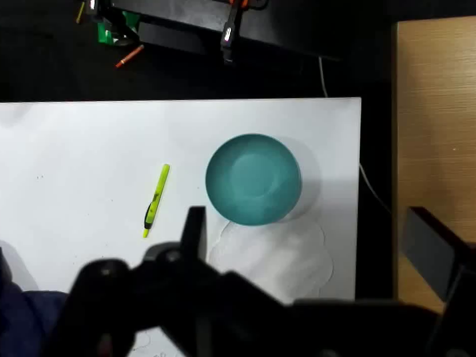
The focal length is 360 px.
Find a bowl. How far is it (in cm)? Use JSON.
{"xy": [253, 172], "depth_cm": 73.1}
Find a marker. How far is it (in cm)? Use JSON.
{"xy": [151, 211], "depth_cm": 73.2}
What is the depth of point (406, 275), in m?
0.755
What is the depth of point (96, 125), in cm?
70.7
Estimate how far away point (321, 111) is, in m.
0.710
